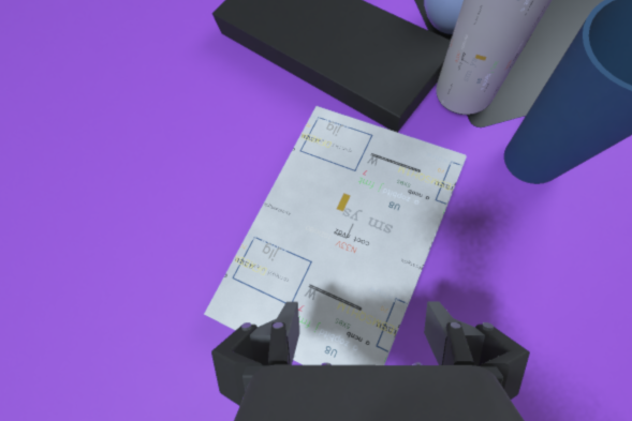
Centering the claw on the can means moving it 0.09 m to the right and 0.16 m up.
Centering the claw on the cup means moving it 0.12 m to the right and 0.12 m up.
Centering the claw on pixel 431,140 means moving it 0.07 m to the right and 0.10 m up.
